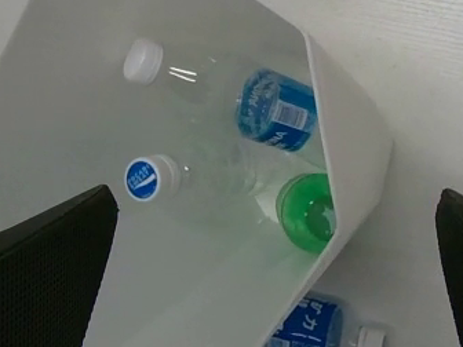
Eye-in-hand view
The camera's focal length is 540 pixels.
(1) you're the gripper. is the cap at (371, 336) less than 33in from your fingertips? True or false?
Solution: true
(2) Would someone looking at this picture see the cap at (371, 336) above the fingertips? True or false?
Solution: false
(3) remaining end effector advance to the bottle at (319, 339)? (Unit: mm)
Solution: 78
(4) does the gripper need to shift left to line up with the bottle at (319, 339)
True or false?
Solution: false
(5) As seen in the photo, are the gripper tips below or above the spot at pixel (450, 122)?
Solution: below
